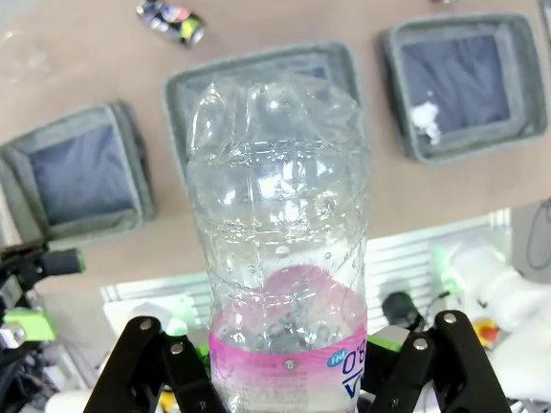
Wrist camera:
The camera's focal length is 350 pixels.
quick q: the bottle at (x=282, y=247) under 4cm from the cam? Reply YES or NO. NO
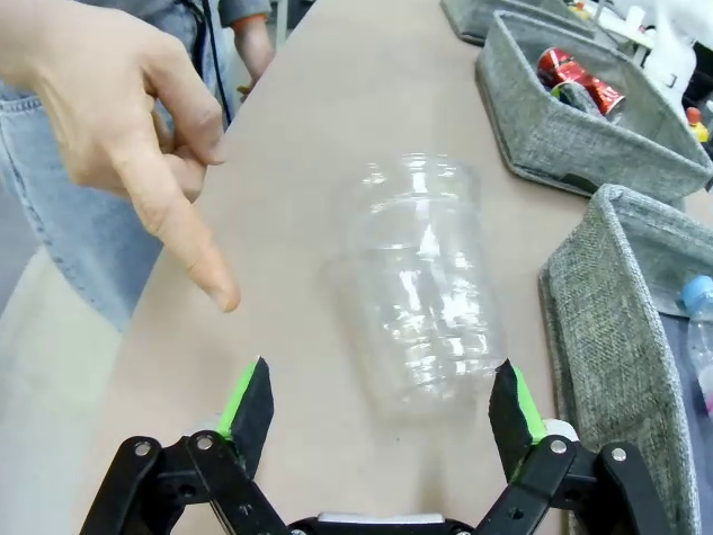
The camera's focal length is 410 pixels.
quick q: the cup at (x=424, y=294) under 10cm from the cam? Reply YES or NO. NO
